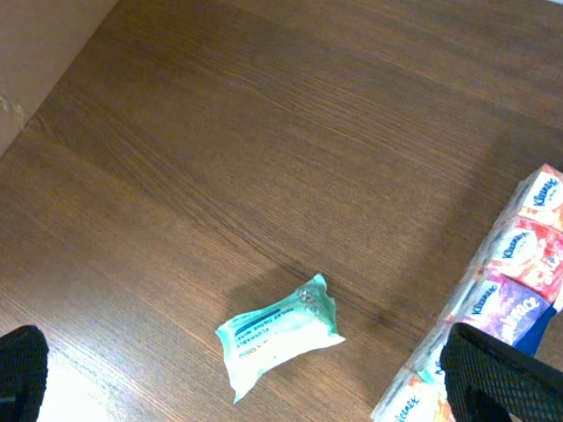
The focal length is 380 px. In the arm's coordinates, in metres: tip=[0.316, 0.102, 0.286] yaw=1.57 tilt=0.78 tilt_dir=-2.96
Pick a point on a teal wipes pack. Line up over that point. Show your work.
Teal wipes pack: pixel (277, 332)
Going straight down, the gripper lands at: (308, 337)
Gap right in the image ≈ -0.028 m
Gap up in the image ≈ 0.004 m
Image right, in the arm's axes = (cos(yaw), sin(yaw)) = (cos(1.57), sin(1.57)) = (0.001, 1.000)
Image up, in the arm's axes = (-sin(yaw), cos(yaw)) = (-1.000, 0.001)
Move = gap right × image right + gap up × image up = -0.028 × (0.001, 1.000) + 0.004 × (-1.000, 0.001) = (-0.004, -0.028) m
New position = tip + move = (0.316, 0.102) + (-0.004, -0.028) = (0.312, 0.074) m
Length of the move = √((-0.004)² + (-0.028)²) = 0.028 m
Lined up before moving (within 0.02 m)? 0.028 ≥ 0.02, so no
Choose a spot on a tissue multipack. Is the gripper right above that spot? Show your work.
Tissue multipack: pixel (524, 276)
Going straight down, the gripper lands at: (308, 337)
Gap right in the image ≈ 0.174 m
Gap up in the image ≈ 0.048 m
Image right, in the arm's axes = (cos(yaw), sin(yaw)) = (cos(1.57), sin(1.57)) = (0.001, 1.000)
Image up, in the arm's axes = (-sin(yaw), cos(yaw)) = (-1.000, 0.001)
Move = gap right × image right + gap up × image up = 0.174 × (0.001, 1.000) + 0.048 × (-1.000, 0.001) = (-0.048, 0.174) m
New position = tip + move = (0.316, 0.102) + (-0.048, 0.174) = (0.268, 0.276) m
Length of the move = √((-0.048)² + 0.174²) = 0.180 m
Lined up (within 0.02 m)? 0.180 ≥ 0.02, so no
